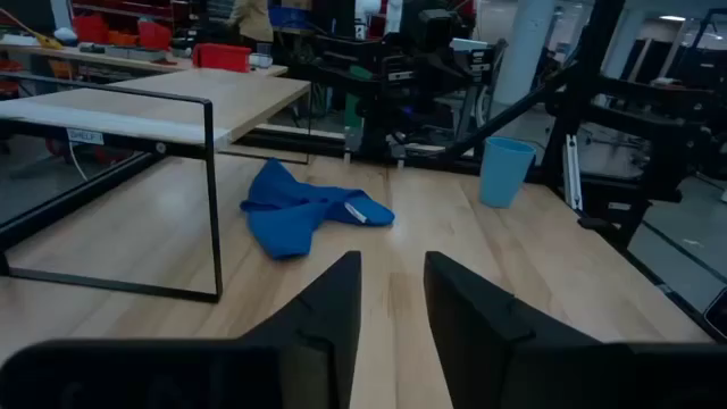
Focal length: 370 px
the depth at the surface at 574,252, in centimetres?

50.9 centimetres

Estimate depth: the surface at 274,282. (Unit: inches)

14.6 inches

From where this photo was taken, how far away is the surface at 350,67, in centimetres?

65.3 centimetres

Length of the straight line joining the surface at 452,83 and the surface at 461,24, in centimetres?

10.4 centimetres

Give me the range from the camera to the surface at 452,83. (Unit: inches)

20.3 inches

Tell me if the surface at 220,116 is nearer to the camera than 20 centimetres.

no

